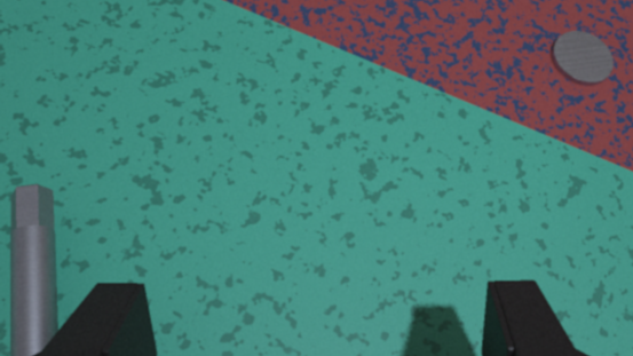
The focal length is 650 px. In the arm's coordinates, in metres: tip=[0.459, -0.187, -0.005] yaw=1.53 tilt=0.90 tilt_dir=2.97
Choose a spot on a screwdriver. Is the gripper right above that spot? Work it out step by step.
Screwdriver: at (32, 271)
Where the gripper would land if lowered vertically: (309, 338)
Gap right in the image ~ -0.058 m
Gap up in the image ~ 0.009 m
Image right, in the arm's axes = (cos(yaw), sin(yaw)) = (cos(1.53), sin(1.53)) = (0.041, 0.999)
Image up, in the arm's axes = (-sin(yaw), cos(yaw)) = (-0.999, 0.041)
Move = gap right * image right + gap up * image up = -0.058 * (0.041, 0.999) + 0.009 * (-0.999, 0.041) = (-0.011, -0.058) m
Target = tip + move = (0.459, -0.187) + (-0.011, -0.058) = (0.448, -0.245) m
Distance to move = sqrt((-0.011)**2 + (-0.058)**2) = 0.059 m
Lined up (within 0.02 m)? 0.059 >= 0.02, so no
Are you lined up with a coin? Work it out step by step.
Coin: at (582, 57)
Where the gripper would land if lowered vertically: (309, 338)
Gap right in the image ~ 0.080 m
Gap up in the image ~ 0.087 m
Image right, in the arm's axes = (cos(yaw), sin(yaw)) = (cos(1.53), sin(1.53)) = (0.041, 0.999)
Image up, in the arm's axes = (-sin(yaw), cos(yaw)) = (-0.999, 0.041)
Move = gap right * image right + gap up * image up = 0.080 * (0.041, 0.999) + 0.087 * (-0.999, 0.041) = (-0.084, 0.083) m
Target = tip + move = (0.459, -0.187) + (-0.084, 0.083) = (0.375, -0.104) m
Distance to move = sqrt((-0.084)**2 + 0.083**2) = 0.118 m
Lined up (within 0.02 m)? 0.118 >= 0.02, so no
